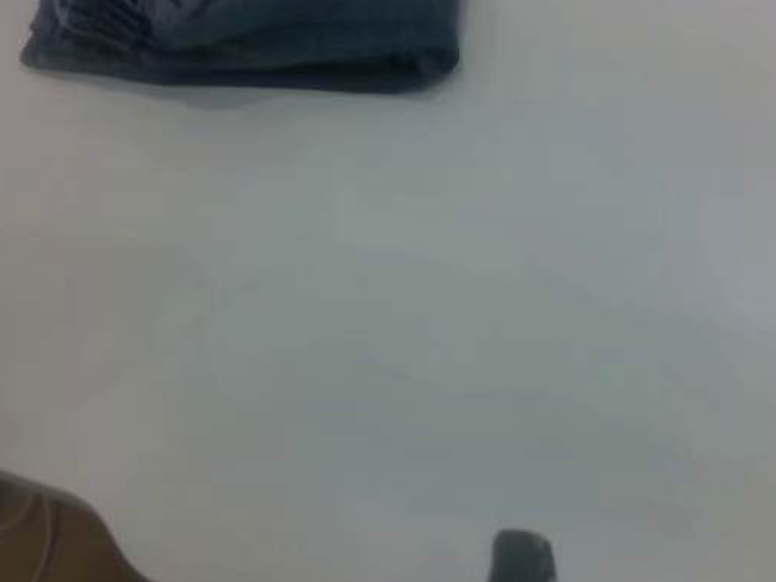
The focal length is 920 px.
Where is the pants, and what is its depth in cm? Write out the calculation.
Pixel: (256, 35)
Endpoints: (31, 34), (458, 34)
Apparent span = 458 - 31 = 427 px
Real span ≈ 26.2 cm
Depth = focal length · real span / apparent span = 920 · 26.2 / 427 = 56.4 cm
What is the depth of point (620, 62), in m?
0.54
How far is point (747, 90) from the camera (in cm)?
51.6
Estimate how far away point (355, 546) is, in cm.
40.7
